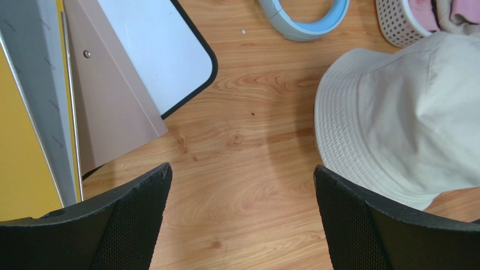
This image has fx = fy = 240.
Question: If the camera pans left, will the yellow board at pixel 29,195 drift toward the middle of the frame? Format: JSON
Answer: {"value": "yes"}

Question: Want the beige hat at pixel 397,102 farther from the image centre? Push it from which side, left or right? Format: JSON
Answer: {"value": "left"}

